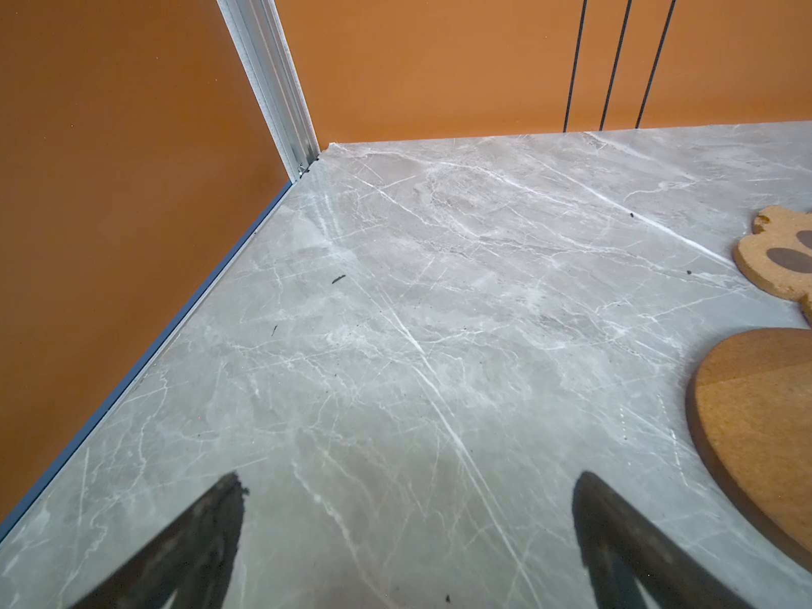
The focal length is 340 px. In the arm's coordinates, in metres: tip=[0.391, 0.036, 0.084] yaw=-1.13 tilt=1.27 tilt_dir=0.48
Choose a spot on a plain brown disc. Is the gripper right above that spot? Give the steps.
Plain brown disc: at (798, 398)
Going straight down, the gripper lands at: (427, 558)
Error right in the picture: about 0.171 m
Error up in the picture: about 0.046 m
Picture right, in the arm's axes = (cos(yaw), sin(yaw)) = (cos(-1.13), sin(-1.13)) = (0.427, -0.904)
Picture up, in the arm's axes = (-sin(yaw), cos(yaw)) = (0.904, 0.427)
Move = error right * picture right + error up * picture up = 0.171 * (0.427, -0.904) + 0.046 * (0.904, 0.427) = (0.115, -0.135) m
New position = tip + move = (0.391, 0.036) + (0.115, -0.135) = (0.506, -0.099) m
Length of the move = sqrt(0.115^2 + (-0.135)^2) = 0.177 m
Lined up (within 0.02 m)? 0.177 >= 0.02, so no
